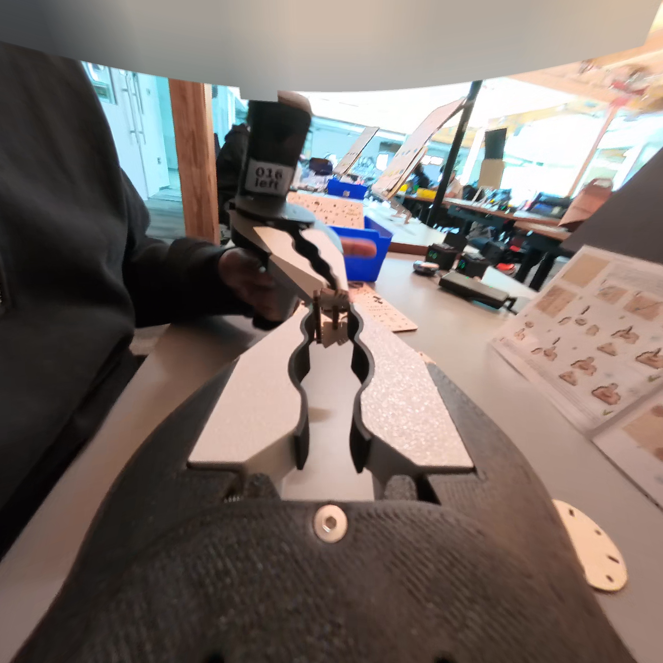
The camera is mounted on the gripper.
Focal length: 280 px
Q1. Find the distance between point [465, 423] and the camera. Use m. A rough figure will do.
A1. Close to 0.07m.

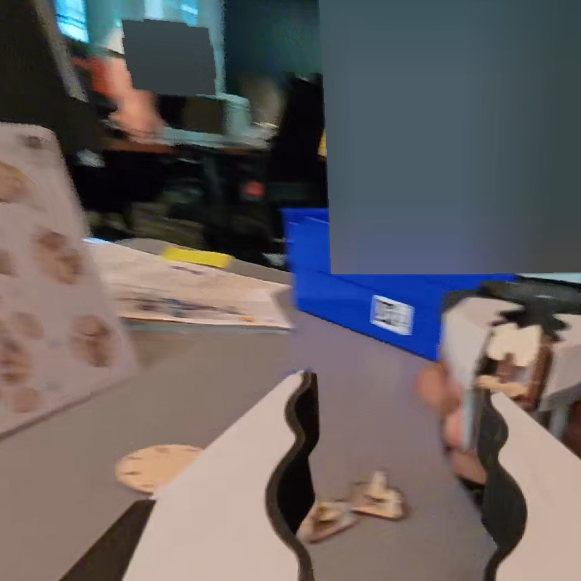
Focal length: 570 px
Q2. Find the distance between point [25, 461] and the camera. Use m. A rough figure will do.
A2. Close to 0.34m.

